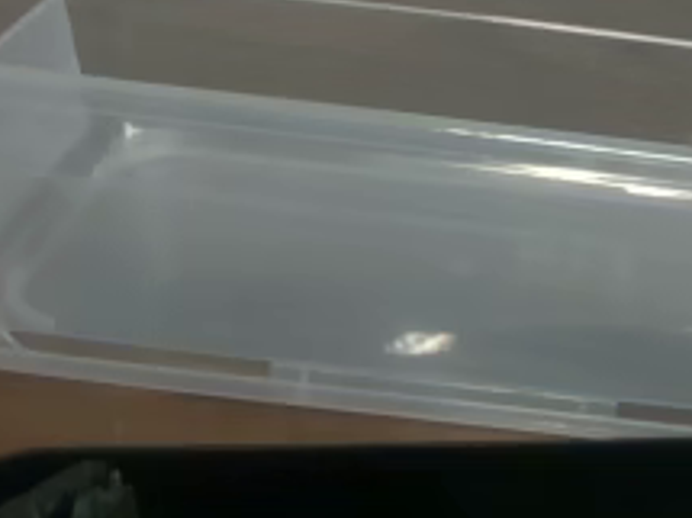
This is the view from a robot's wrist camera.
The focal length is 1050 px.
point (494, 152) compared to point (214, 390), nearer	Point (494, 152).
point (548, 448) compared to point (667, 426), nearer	Point (548, 448).
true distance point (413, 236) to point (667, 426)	10 centimeters.
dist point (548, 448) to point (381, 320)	7 centimeters.
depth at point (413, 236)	29 centimeters.
